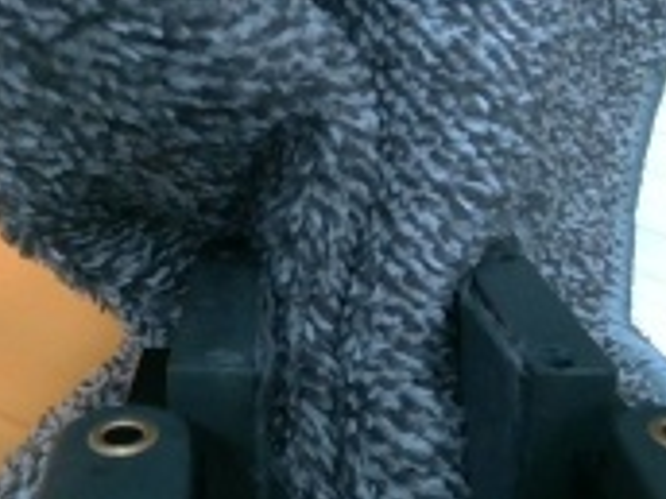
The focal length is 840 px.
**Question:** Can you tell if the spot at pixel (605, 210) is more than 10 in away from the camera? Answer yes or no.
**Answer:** No

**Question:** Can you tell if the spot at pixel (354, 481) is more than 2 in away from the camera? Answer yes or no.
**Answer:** Yes

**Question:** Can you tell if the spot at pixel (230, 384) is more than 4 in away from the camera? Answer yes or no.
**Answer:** No

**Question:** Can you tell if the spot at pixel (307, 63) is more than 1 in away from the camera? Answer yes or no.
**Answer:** Yes

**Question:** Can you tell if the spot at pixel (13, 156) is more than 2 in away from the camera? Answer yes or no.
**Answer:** Yes

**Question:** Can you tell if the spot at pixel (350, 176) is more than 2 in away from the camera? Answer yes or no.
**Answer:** Yes

